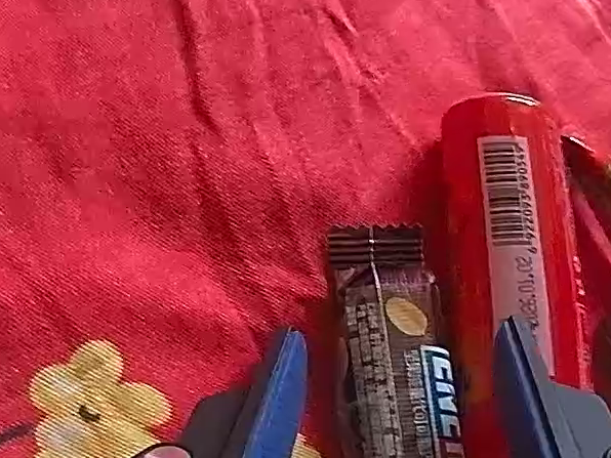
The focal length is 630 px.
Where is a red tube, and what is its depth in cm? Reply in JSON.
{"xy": [512, 218], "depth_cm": 13.8}
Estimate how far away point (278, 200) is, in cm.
13.2
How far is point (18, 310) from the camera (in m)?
0.094
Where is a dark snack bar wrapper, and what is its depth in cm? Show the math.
Position in the image: (409, 434)
Opposite edges: (345, 435), (458, 414)
Apparent size = sqrt((458 - 345)^2 + (435 - 414)^2) = 115 px
Real size ≈ 2.3 cm
Depth = focal length * real size / apparent size = 630 * 2.3 / 115 = 12.6 cm
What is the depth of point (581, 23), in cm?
23.4
